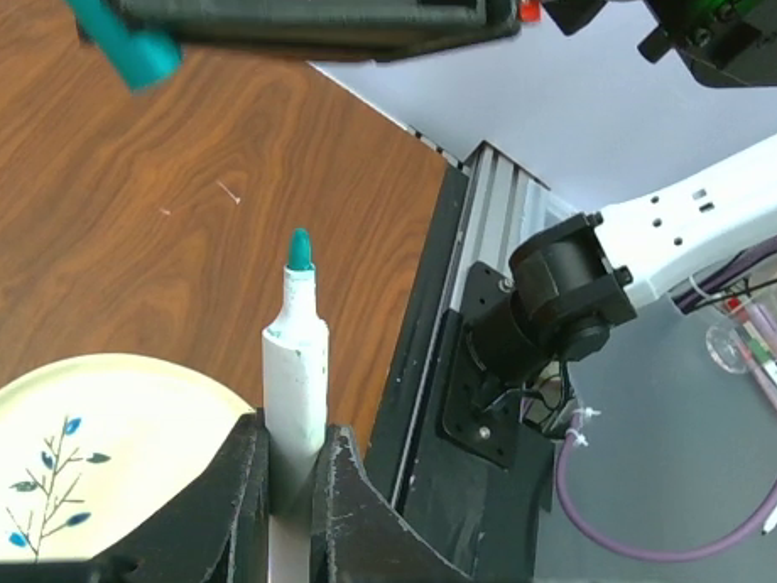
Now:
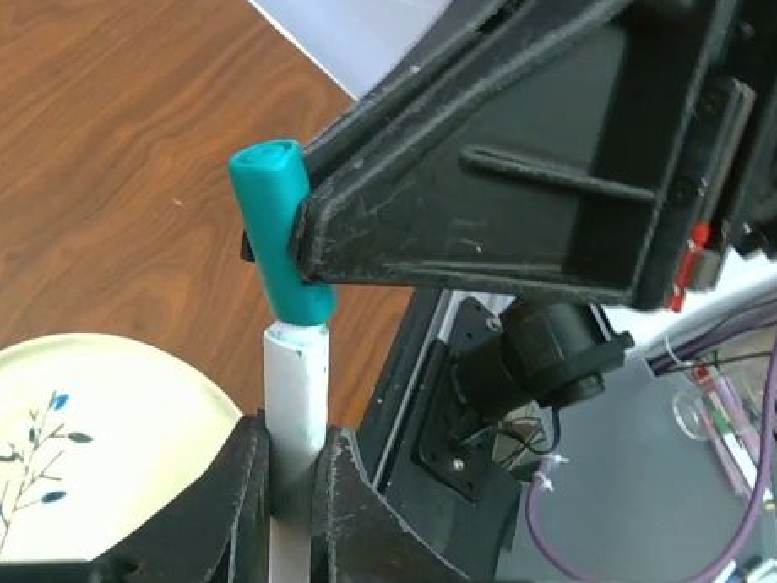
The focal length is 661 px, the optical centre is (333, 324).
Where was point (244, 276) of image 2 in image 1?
[243, 275]
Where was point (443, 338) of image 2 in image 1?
[455, 307]
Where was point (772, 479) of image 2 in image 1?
out of view
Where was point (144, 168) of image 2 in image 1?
[128, 183]
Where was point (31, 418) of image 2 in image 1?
[46, 446]
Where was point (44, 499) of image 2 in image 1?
[69, 522]
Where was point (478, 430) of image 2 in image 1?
[500, 394]
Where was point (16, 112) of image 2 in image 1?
out of view
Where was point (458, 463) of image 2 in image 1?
[484, 431]
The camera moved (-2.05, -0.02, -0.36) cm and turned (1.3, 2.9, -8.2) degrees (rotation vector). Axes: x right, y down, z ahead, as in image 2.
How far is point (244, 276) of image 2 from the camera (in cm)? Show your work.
Match in image 1: (243, 275)
Lens distortion: small
With the camera's turn undone = (243, 275) rotated by (-1.3, -2.9, 8.2) degrees = (216, 275)
Parallax in x = 216 − 244 = -28 px
Pixels from centre = 216 − 333 = -117 px
Depth = (focal length × move right − pixels from centre × move ahead) / parallax = (661 × (-2.05) − (-117) × (-0.36)) / (-28) = (-1355.05 − 42.12) / (-28) = -1397.17 / (-28) = 49.9 cm
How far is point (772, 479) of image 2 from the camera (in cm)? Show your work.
Match in image 1: out of view, so can't triangulate
Estimated depth ≈ 88.1 cm
